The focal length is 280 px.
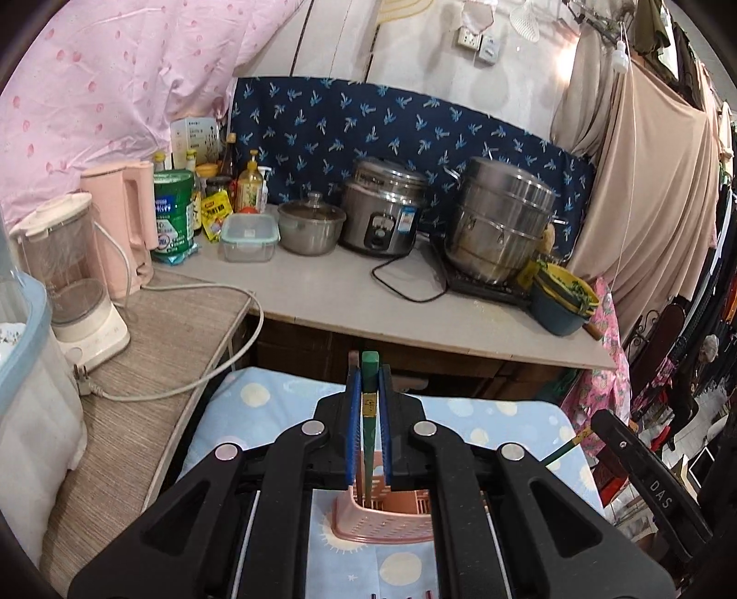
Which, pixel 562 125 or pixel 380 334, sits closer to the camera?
pixel 380 334

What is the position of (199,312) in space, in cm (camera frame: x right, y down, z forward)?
(-29.2, 2.4, 42.4)

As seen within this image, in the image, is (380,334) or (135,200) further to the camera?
(380,334)

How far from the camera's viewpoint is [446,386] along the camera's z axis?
1.01 meters

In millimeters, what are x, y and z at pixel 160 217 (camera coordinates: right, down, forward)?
(-459, -179, 479)

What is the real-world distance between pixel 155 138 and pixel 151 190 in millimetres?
368

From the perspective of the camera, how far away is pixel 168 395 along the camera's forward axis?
28.0 centimetres

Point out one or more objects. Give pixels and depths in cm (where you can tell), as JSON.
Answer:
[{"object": "rice cooker", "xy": [382, 207], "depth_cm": 72.2}, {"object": "pink kettle", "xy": [124, 226]}, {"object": "blue dotted cloth", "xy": [276, 396], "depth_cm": 40.9}, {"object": "pink perforated utensil holder", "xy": [384, 518], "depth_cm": 18.5}, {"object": "green chopstick", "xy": [368, 414]}, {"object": "grey counter", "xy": [349, 300], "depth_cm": 61.2}]

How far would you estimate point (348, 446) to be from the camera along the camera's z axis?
7.1cm

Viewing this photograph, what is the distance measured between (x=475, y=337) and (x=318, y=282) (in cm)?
37.9

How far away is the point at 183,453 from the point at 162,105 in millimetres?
816

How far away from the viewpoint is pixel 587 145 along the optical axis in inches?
30.80

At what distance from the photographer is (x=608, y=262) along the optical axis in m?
0.89

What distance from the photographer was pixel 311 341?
711 millimetres

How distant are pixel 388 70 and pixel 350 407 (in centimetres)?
114.3

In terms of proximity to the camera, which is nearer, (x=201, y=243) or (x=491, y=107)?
(x=201, y=243)

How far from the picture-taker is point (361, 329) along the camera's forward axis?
0.54 meters

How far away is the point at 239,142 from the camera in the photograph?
863mm
